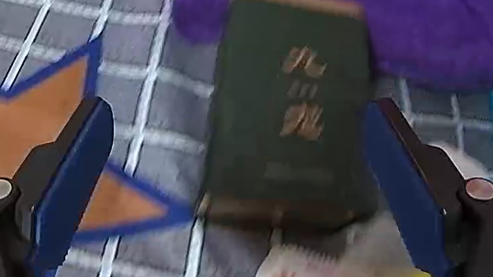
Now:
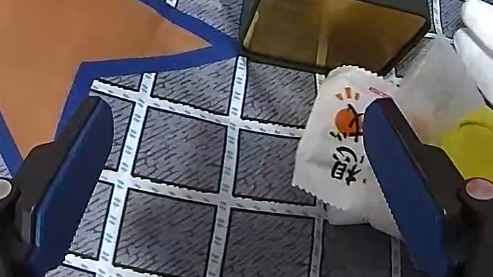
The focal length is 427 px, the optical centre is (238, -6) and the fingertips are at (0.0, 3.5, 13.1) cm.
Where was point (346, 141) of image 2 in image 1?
out of view
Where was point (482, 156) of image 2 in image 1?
out of view
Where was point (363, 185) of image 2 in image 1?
out of view
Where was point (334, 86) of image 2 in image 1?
[273, 269]
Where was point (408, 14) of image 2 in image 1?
[347, 209]
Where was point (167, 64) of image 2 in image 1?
[128, 229]
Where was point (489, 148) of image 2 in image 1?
out of view
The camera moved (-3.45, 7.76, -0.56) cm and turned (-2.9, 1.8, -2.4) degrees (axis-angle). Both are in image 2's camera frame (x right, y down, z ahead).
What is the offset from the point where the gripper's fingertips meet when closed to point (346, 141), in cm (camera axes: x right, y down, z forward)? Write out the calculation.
Same point in image 1: out of view, so can't triangulate
Depth ≈ 15.7 cm
Right of the camera ≈ 4.3 cm
Down from the camera ≈ 5.8 cm
From the fingertips = (right, down, depth) - fingertips = (4.3, 5.8, 15.7) - (0.0, 3.5, 13.1) = (4.3, 2.3, 2.6) cm
Between the fingers? no
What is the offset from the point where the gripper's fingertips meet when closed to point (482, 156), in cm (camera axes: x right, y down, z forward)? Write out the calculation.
Same point in image 1: out of view, so can't triangulate
Depth ≈ 14.6 cm
Right of the camera ≈ 10.1 cm
Down from the camera ≈ 6.7 cm
From the fingertips = (right, down, depth) - fingertips = (10.1, 6.7, 14.6) - (0.0, 3.5, 13.1) = (10.1, 3.2, 1.5) cm
Between the fingers? no
